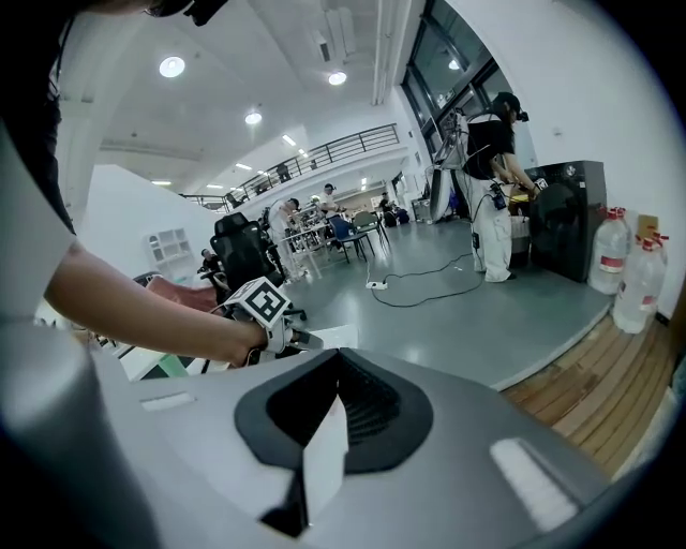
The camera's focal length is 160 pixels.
### Camera distance of the spot at <400, 253>? I need it in centimeters.
242

### The spot at <400, 253> and the spot at <253, 277>: distance? I need it in centimeters.
205

### Does the spot at <429, 141> lie farther from the camera than the spot at <286, 169>? True or false?
False

### From where this photo was taken, how far away is the spot at <332, 139>? I need it in centimeters.
506

### Quick one: the spot at <271, 132> or the spot at <446, 292>, which is farther out from the camera?
spot at <271, 132>

### Estimate the camera's range to the spot at <253, 277>. I need it in centimeters.
151

### What is the Euclidean distance between the spot at <286, 169> and the spot at <446, 292>? I need it in centimeters.
671

